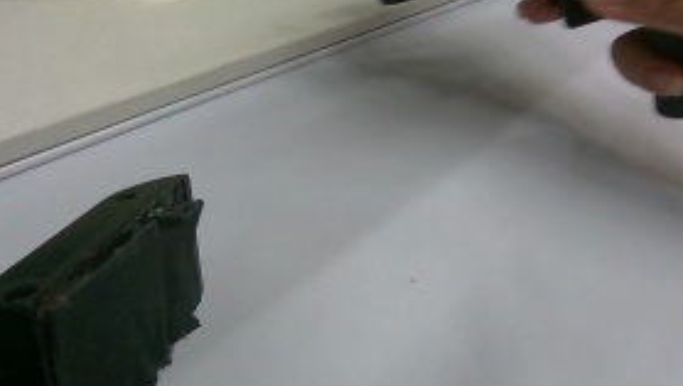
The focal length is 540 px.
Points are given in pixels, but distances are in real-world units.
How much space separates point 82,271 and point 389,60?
22.7 centimetres

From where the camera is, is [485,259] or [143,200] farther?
[485,259]

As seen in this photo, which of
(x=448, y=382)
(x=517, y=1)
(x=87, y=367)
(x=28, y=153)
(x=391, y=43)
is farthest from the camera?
(x=517, y=1)

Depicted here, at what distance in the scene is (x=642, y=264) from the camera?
207 mm

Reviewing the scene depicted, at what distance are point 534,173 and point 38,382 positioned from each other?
0.211 metres

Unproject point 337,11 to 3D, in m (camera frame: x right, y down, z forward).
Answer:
(-0.001, -0.091, 0.268)

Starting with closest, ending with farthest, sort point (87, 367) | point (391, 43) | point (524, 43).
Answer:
point (87, 367), point (391, 43), point (524, 43)

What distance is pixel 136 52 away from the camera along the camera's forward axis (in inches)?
8.27

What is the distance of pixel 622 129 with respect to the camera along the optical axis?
0.905ft

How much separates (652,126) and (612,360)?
0.556ft

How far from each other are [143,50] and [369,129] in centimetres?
9.3

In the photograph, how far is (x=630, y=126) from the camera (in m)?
0.279

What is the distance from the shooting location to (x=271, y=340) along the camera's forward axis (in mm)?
156

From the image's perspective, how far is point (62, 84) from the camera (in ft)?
0.623

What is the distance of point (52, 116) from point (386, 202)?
4.51 inches

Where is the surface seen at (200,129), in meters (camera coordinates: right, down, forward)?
(-0.053, -0.024, 0.209)

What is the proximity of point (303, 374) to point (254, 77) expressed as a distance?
133mm

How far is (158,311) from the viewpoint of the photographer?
8.0 cm

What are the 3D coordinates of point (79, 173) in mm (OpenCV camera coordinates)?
(-84, -7, 183)

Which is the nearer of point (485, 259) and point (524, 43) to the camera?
point (485, 259)

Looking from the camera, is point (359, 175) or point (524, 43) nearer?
point (359, 175)

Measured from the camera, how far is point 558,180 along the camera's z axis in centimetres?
23.3

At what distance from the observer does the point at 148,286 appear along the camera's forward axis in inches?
3.04
